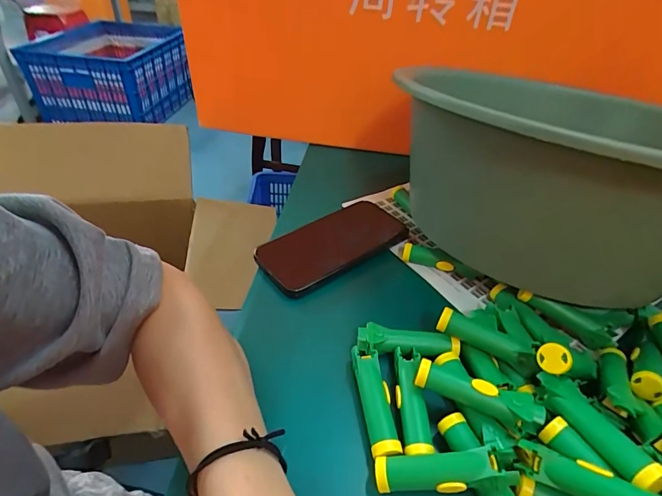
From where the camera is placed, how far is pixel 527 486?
231 millimetres

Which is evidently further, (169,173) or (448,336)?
(169,173)

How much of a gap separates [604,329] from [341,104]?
418mm

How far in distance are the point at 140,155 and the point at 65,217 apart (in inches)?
28.36

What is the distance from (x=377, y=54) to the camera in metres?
0.415

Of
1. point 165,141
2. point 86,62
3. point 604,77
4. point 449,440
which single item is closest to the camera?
point 449,440

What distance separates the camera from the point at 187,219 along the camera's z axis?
928 millimetres

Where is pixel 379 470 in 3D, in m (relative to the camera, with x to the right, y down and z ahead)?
(0.030, 0.138, 0.240)

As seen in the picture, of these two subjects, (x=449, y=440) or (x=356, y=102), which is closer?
(x=449, y=440)

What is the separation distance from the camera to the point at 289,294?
1.186ft

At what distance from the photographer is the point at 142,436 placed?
22.01 inches

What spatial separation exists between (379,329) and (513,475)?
13.3 cm

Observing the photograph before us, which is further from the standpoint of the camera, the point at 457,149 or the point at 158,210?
the point at 158,210

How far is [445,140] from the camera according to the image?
315 millimetres

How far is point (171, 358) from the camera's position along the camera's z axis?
253mm

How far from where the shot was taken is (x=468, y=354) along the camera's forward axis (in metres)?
0.308

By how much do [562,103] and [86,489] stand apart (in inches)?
25.55

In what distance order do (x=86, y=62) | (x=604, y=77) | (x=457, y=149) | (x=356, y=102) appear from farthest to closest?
(x=86, y=62)
(x=604, y=77)
(x=356, y=102)
(x=457, y=149)

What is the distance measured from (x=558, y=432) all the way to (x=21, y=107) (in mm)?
2944

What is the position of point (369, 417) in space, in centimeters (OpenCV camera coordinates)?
(2.7, 11.9, 27.0)

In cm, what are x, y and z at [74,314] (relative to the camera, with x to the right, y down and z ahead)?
(-16.3, 4.2, 24.7)

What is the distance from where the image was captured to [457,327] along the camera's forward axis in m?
0.305

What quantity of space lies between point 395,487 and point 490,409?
7.9 centimetres
